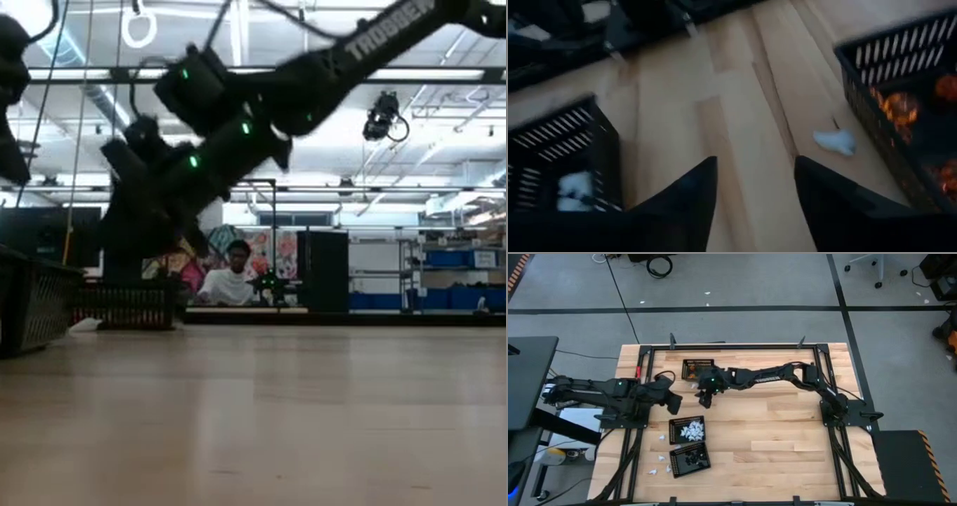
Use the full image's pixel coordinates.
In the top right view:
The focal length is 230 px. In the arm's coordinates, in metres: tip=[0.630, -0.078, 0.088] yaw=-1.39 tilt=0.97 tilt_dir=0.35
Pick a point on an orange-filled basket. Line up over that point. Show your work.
Orange-filled basket: pixel (907, 104)
Spot straight below the gripper: (771, 207)
Gap right in the picture ≈ 0.117 m
Gap up in the picture ≈ 0.071 m
Picture right, in the arm's axes = (cos(yaw), sin(yaw)) = (cos(-1.39), sin(-1.39)) = (0.180, -0.984)
Picture up, in the arm's axes = (-sin(yaw), cos(yaw)) = (0.984, 0.180)
Move = gap right × picture right + gap up × picture up = 0.117 × (0.180, -0.984) + 0.071 × (0.984, 0.180) = (0.091, -0.102) m
Target = tip + move = (0.630, -0.078) + (0.091, -0.102) = (0.721, -0.180) m
Distance to move = √(0.091² + (-0.102)²) = 0.137 m
Already lined up (within 0.02 m)? 0.137 ≥ 0.02, so no
